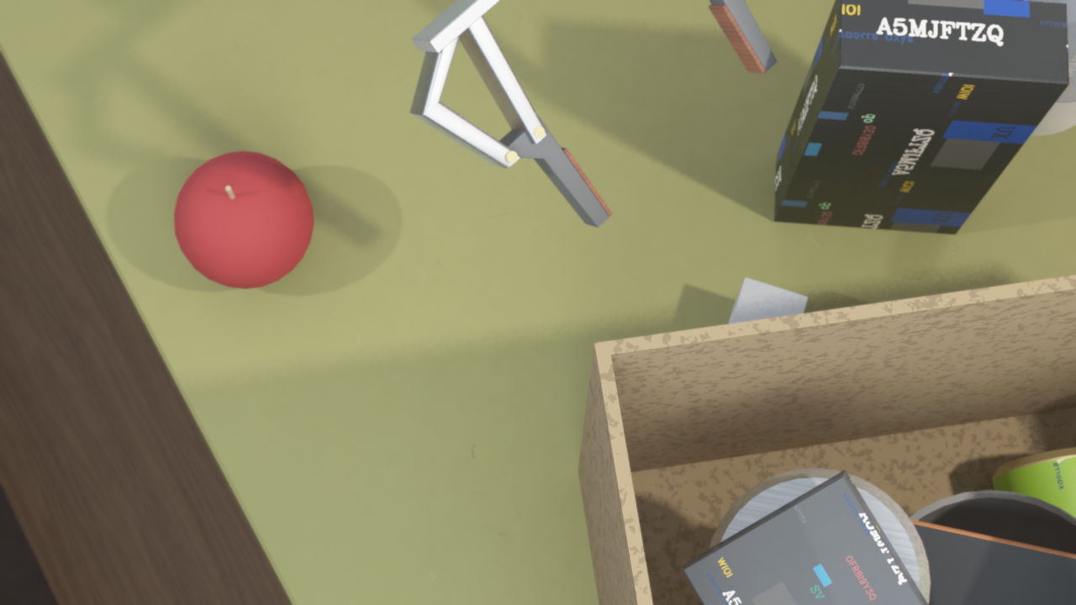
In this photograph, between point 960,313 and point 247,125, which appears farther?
point 247,125

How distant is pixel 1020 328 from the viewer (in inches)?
22.35

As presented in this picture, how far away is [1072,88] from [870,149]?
0.127 metres

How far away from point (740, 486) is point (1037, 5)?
25.8cm

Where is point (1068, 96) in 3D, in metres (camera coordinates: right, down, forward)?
(0.259, -0.101, 0.737)

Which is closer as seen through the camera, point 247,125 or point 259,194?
point 259,194

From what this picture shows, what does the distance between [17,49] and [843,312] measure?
48.8 cm

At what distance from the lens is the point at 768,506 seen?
0.585 metres

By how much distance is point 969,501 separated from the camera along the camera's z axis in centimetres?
63.6

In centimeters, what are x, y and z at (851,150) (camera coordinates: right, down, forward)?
(14.1, -6.8, 67.7)

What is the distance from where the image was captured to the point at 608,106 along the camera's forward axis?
0.787 meters

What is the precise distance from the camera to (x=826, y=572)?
1.778 ft

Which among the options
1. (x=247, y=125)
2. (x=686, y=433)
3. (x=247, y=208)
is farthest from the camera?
(x=247, y=125)

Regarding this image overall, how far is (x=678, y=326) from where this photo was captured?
0.750m

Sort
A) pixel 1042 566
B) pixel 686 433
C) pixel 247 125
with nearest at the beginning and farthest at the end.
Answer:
pixel 1042 566, pixel 686 433, pixel 247 125

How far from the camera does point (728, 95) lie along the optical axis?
2.588ft

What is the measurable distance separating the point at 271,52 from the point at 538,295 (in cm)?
19.5

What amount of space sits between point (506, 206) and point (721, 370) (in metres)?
0.237

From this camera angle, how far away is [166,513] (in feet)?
4.811

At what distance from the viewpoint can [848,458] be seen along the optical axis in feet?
2.385

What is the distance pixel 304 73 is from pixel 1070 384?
0.410 metres

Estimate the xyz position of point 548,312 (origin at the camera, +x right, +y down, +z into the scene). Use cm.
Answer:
(0.5, 0.5, 75.2)

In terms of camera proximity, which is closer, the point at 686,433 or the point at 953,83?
the point at 953,83
